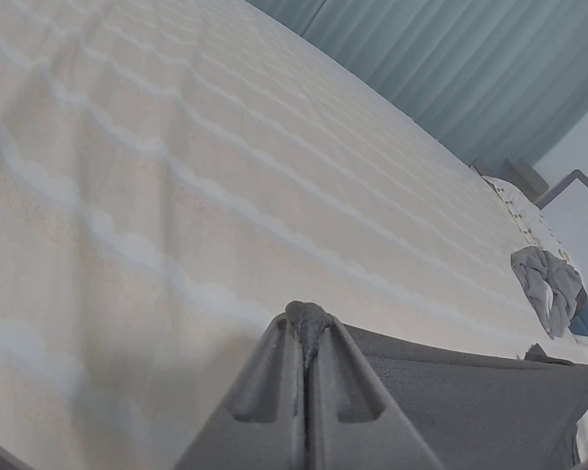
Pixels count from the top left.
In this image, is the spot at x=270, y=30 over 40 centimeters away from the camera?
yes

